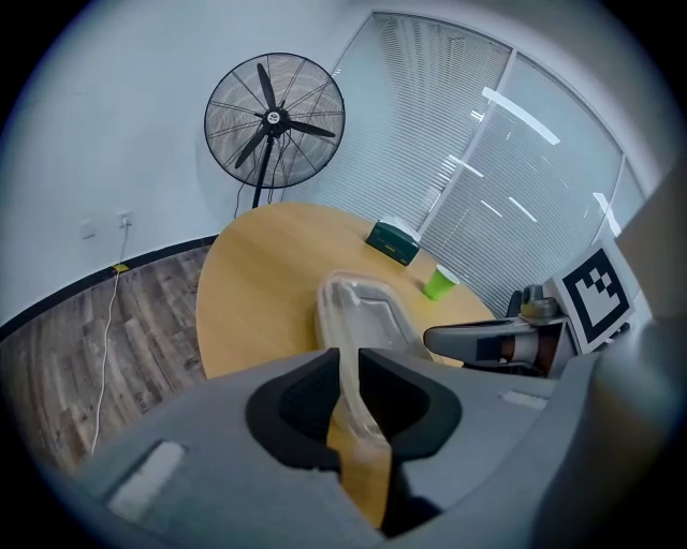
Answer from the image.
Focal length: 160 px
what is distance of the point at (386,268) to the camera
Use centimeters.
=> 41.5 centimeters
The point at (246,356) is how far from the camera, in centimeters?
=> 12.5 centimeters
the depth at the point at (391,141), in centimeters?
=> 79.3 centimeters
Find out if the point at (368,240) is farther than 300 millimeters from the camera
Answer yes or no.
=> Yes
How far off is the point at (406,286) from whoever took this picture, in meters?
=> 0.382 meters
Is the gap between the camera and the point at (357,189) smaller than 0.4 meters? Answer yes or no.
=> No
